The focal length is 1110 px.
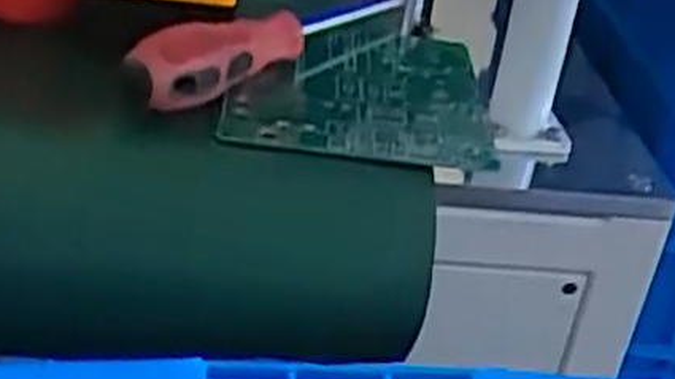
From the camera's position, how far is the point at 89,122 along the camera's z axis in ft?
1.58

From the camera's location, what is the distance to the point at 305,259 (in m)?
0.47

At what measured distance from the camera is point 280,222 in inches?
18.51

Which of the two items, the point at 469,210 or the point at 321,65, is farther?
the point at 469,210

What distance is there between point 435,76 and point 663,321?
554mm

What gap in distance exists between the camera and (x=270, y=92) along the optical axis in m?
0.51

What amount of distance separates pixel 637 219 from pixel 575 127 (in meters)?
0.13

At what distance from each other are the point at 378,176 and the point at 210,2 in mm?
113

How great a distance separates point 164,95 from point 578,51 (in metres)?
0.47

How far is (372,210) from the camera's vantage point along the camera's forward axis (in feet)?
1.57

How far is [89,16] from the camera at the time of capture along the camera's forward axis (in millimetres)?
519

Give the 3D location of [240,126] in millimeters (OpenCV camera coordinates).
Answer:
(-43, -28, 493)

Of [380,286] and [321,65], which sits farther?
[321,65]

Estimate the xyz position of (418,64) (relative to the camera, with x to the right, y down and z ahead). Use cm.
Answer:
(4.4, -6.8, 60.8)

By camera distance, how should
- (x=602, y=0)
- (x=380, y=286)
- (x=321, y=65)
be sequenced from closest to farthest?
(x=380, y=286), (x=321, y=65), (x=602, y=0)

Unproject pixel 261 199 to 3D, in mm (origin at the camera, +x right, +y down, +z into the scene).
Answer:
(-32, 4, 472)

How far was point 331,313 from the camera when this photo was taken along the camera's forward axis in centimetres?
46.5

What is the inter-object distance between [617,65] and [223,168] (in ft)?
1.74

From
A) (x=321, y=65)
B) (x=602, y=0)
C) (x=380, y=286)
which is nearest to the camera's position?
(x=380, y=286)

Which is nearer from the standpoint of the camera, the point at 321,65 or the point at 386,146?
the point at 386,146

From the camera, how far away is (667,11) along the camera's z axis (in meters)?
0.86

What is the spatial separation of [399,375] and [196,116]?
144 mm

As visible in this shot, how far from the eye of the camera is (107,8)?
518 millimetres
